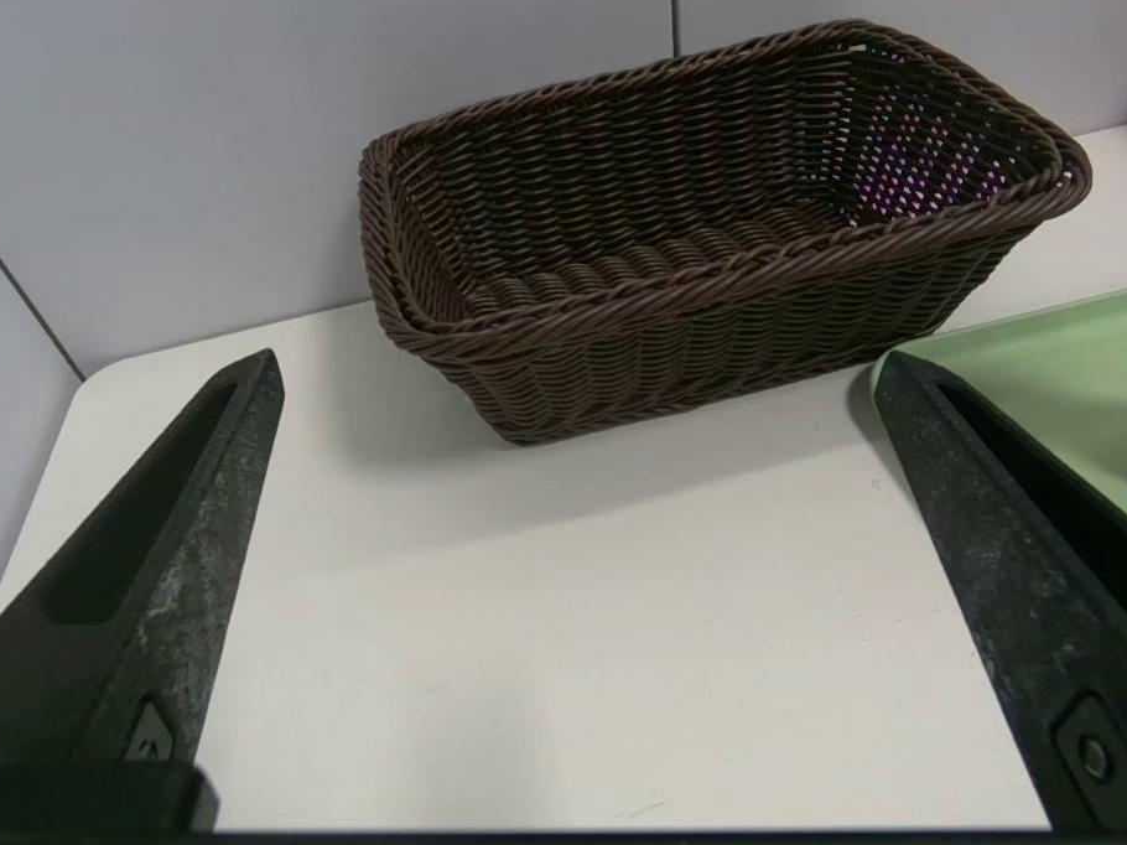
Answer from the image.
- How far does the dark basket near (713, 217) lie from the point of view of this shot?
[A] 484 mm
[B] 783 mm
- [A]
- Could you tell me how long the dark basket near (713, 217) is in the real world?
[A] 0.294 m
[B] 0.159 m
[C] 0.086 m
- [A]
